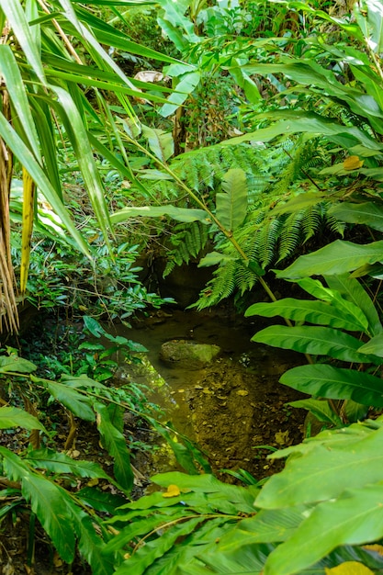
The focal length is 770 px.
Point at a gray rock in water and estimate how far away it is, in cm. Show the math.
Pixel: (188, 354)
Opposite edges: (160, 354), (218, 354)
Span in pixels = 218 - 160 = 58 px
Real span: about 37.0 cm
Distance from the camera = focal length * real span / span in pixels = 770 * 37.0 / 58 = 491.2 cm
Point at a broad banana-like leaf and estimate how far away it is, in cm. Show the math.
Pixel: (315, 342)
Opposite edges: (255, 333), (380, 360)
Span in pixels = sqrt((380 - 255)^2 + (360 - 333)^2) = 128 px
Real span: about 48.6 cm
Distance from the camera = focal length * real span / span in pixels = 770 * 48.6 / 128 = 292.4 cm
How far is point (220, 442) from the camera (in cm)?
430.2
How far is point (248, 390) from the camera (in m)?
4.667
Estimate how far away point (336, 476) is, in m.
2.128
